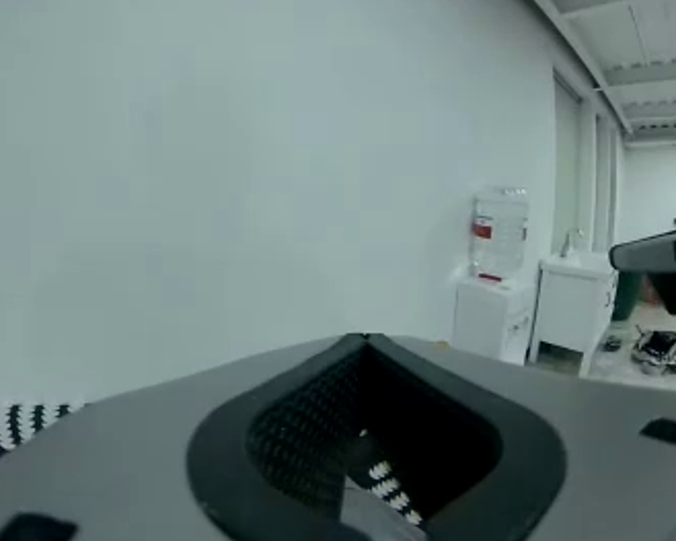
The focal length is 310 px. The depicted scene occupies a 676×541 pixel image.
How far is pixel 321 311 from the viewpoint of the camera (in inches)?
43.25

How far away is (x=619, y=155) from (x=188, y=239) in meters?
6.94

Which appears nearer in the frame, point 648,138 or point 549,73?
point 549,73

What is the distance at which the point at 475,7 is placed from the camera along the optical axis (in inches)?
48.77

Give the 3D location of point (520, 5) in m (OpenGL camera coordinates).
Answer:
(1.407, 1.921, -1.538)

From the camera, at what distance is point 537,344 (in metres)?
2.30

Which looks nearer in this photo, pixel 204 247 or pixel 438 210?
pixel 204 247

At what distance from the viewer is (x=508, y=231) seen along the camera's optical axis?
4.429 feet

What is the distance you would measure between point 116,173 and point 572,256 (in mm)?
3147

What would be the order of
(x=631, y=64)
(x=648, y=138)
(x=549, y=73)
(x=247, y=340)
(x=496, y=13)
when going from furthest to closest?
(x=648, y=138)
(x=631, y=64)
(x=549, y=73)
(x=496, y=13)
(x=247, y=340)

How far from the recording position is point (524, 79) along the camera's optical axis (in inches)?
65.29

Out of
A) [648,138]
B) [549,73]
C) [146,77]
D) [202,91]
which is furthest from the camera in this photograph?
[648,138]

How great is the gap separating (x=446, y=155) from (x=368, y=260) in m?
0.63

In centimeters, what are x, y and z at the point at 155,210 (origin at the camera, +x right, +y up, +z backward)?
(-47.2, 13.2, -73.5)

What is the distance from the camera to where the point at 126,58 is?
57.9 cm

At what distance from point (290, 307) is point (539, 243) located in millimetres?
2030

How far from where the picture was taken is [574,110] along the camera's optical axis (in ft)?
9.59

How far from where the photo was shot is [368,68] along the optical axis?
966mm

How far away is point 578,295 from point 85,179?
2.77 meters

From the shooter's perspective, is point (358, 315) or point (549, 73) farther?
point (549, 73)

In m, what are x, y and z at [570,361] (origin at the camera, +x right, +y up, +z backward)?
(1.810, -0.828, -2.185)

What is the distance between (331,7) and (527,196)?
47.42 inches

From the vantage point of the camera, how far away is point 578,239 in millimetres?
2440
